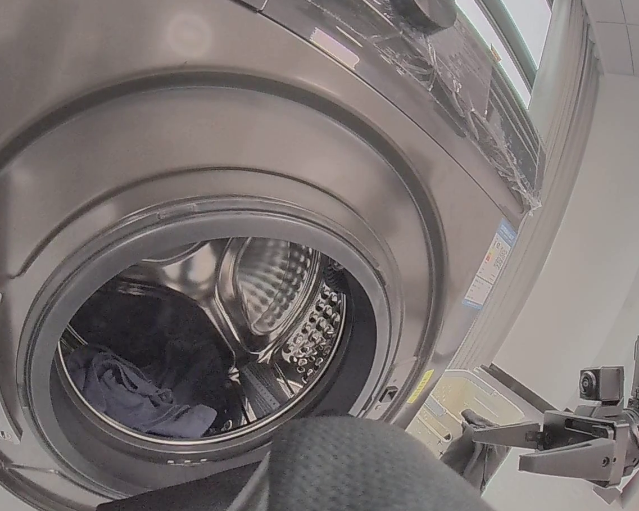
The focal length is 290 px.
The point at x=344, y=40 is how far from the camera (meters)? 0.152
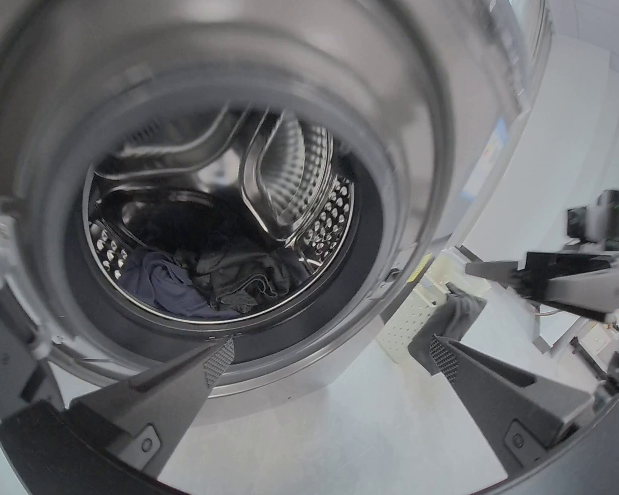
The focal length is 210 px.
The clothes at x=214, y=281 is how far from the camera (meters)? 0.312
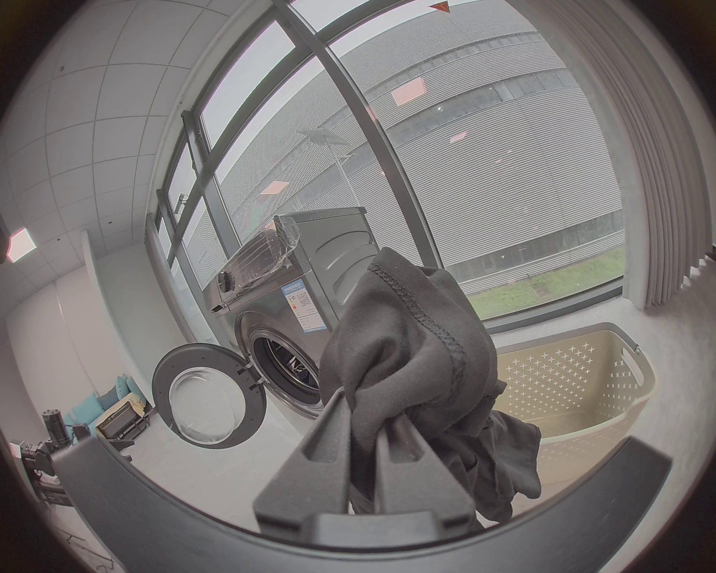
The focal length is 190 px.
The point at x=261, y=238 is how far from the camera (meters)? 0.360
